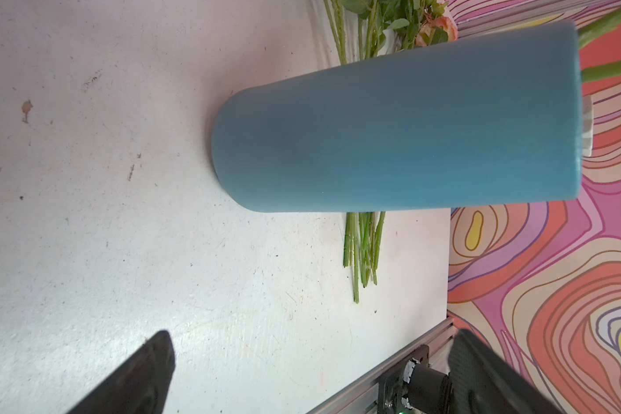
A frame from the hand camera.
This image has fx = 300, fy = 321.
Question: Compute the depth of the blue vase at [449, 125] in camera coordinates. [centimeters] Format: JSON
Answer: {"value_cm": 12.5}

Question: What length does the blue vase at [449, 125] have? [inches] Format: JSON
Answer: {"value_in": 7.9}

